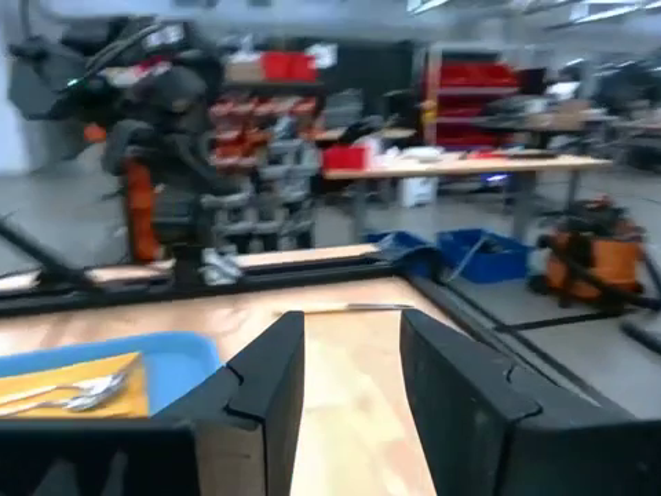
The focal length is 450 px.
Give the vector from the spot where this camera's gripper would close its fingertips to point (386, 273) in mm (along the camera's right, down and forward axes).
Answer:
(92, 26, 683)

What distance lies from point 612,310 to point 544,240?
0.50 meters

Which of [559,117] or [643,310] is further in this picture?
[559,117]

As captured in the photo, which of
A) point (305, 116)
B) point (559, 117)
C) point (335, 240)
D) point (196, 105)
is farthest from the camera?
point (559, 117)

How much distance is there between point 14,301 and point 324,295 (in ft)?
1.55

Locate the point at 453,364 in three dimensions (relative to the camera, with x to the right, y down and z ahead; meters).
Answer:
(0.021, 0.020, 0.077)

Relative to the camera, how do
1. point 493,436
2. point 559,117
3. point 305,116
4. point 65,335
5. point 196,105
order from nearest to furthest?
point 493,436, point 196,105, point 65,335, point 305,116, point 559,117

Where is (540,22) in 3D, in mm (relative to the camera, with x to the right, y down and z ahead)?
(2315, -2492, 5041)

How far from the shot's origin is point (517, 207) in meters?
3.08

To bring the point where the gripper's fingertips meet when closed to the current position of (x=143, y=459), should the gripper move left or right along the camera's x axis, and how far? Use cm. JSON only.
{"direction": "left", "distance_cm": 1.9}

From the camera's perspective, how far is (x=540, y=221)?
12.792 feet

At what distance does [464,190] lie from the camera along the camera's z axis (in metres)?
4.93

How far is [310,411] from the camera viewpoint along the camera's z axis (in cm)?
45.1

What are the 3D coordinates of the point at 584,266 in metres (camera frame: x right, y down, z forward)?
(1.363, 0.100, 2.463)

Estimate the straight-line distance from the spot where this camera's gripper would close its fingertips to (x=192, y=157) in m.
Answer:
0.41

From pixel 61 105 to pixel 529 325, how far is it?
2.37m

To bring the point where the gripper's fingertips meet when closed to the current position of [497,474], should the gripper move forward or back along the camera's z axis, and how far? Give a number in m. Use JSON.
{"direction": "back", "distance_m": 0.046}

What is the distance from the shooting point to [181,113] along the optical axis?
0.49 meters

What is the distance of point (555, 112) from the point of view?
3744 mm

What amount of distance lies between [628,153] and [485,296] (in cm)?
410.4

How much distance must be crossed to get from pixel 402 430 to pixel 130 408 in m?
0.27

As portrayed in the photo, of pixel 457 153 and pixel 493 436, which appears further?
pixel 457 153

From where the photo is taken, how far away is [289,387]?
77 millimetres

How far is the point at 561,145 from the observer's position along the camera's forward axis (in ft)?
12.64

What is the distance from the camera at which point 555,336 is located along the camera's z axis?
222.9 centimetres

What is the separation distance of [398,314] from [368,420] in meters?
0.24

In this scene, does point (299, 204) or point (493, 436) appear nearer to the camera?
point (493, 436)
